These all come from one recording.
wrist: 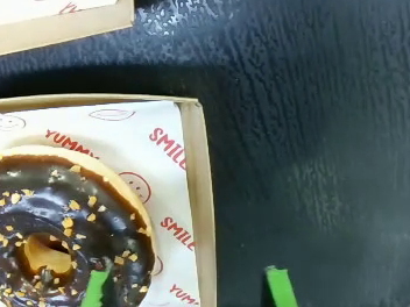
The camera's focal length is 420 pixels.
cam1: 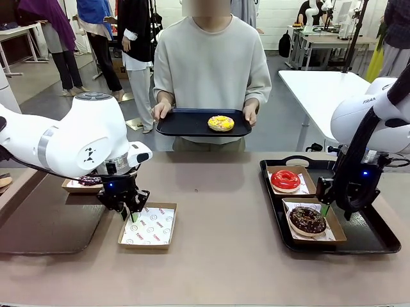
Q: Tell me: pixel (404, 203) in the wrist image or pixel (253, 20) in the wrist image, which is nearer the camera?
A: Pixel (253, 20) in the wrist image, by the look of it.
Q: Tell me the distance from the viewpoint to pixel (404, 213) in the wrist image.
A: Approximately 181mm.
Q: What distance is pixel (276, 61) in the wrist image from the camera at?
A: About 156mm.
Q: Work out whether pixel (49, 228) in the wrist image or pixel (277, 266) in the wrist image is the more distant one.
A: Pixel (277, 266) in the wrist image, I'd say.
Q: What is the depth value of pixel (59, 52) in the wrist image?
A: It's 161mm away.
